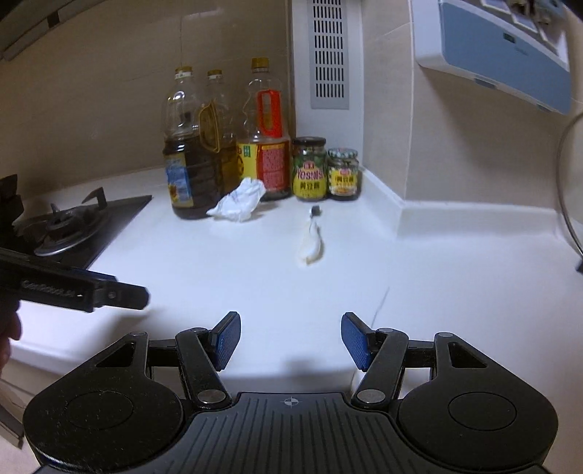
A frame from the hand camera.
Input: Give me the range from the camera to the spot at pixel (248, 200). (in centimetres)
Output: 47.0 cm from the camera.
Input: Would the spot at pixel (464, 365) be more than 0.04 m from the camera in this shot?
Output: Yes.
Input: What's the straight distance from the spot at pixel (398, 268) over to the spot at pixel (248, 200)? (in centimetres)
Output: Approximately 27.7 cm.
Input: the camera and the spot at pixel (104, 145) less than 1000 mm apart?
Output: Yes.
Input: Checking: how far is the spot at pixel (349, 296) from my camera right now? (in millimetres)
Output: Estimated at 286 mm.
